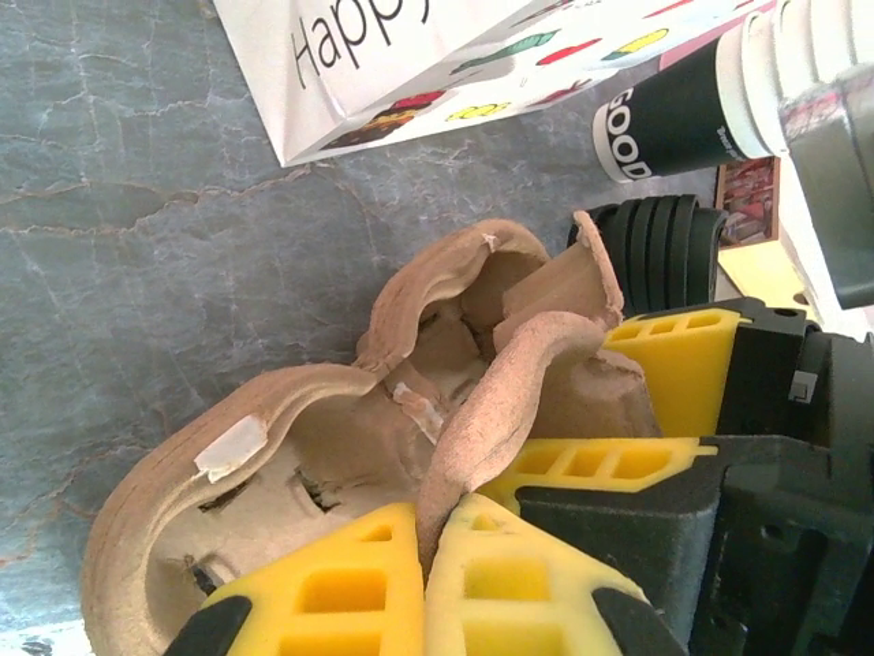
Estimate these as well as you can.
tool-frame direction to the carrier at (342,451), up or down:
down
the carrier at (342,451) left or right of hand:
left
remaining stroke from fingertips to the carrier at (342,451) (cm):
7.5
